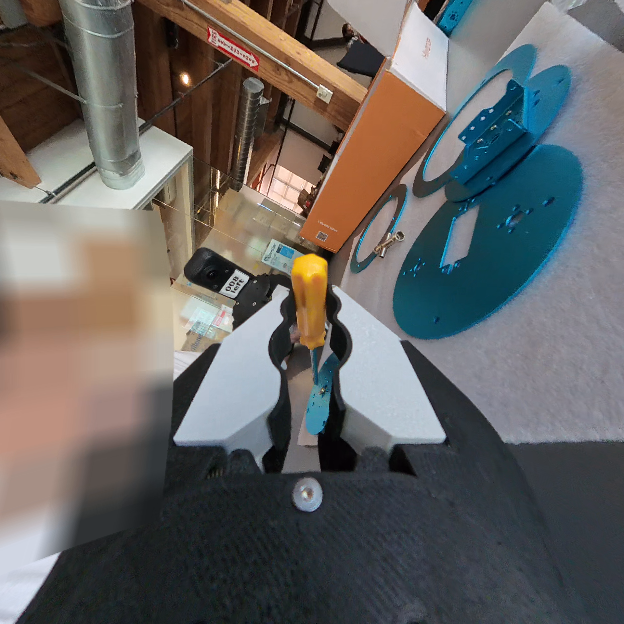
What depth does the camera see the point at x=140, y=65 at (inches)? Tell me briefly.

Relative to the camera, the point at x=140, y=65 sits at a depth of 126.2 inches.

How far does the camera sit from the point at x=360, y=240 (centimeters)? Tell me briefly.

Along the camera's viewing axis, the point at x=360, y=240 is 38.0 centimeters out.

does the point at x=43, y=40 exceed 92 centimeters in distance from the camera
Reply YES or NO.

YES

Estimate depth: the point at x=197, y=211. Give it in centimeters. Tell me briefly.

Relative to the camera, the point at x=197, y=211 sits at a depth of 377.8 centimeters.

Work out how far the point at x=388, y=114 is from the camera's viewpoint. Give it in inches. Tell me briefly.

The z-distance from the camera to the point at x=388, y=114 is 12.6 inches.

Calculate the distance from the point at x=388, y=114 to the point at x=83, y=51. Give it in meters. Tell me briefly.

Straight-line distance, the point at x=388, y=114 to the point at x=83, y=51: 2.622 meters.

